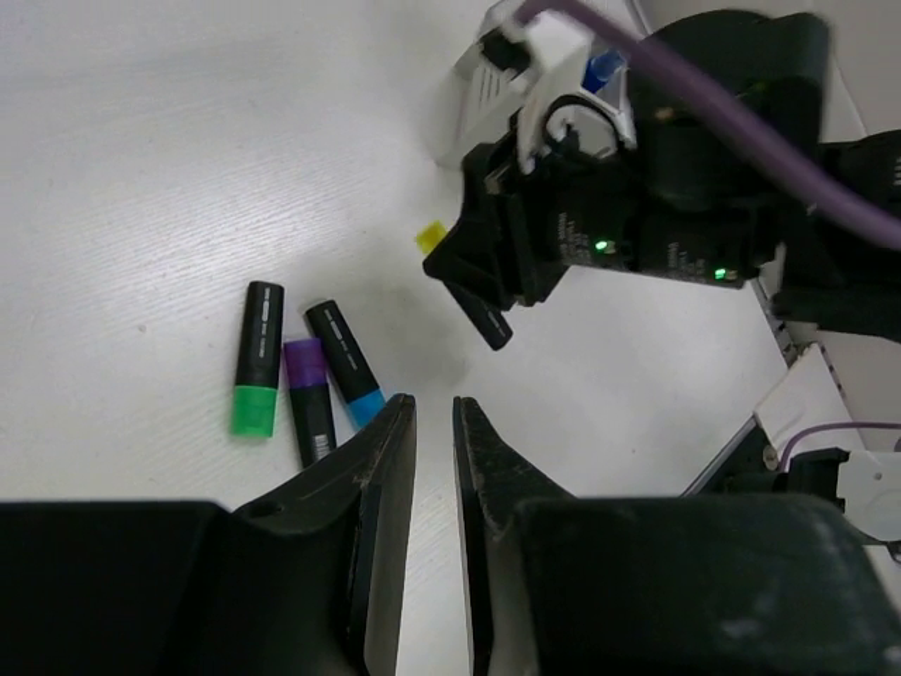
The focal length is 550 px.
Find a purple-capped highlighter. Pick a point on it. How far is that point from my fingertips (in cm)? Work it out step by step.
Where the fingertips would meet: pixel (432, 406), depth ≈ 14.9 cm
Purple-capped highlighter: pixel (304, 359), depth ≈ 37.2 cm
Forward = object depth − fingertip depth = 37.2 − 14.9 = 22.3 cm
Right of the fingertips ≈ -9.5 cm
Down from the fingertips ≈ -0.7 cm
Distance = √(forward² + right² + down²) = √(22.3² + (-9.5)² + (-0.7)²) = 24.2 cm
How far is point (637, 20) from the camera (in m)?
0.675
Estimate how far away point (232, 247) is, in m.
0.375
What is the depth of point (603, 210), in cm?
27.2
